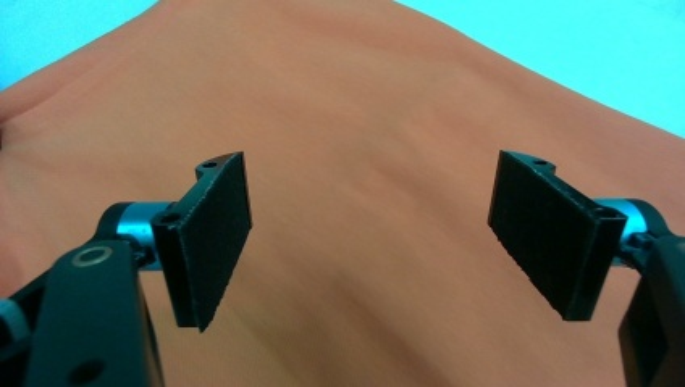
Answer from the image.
3D dist the orange cloth at column 364, row 97 to the spot at pixel column 88, row 133: 16.2 centimetres
camera depth of the orange cloth at column 364, row 97: 20.4 centimetres
nearest pick (the spot at pixel column 196, row 260, the spot at pixel column 322, row 299): the spot at pixel column 196, row 260
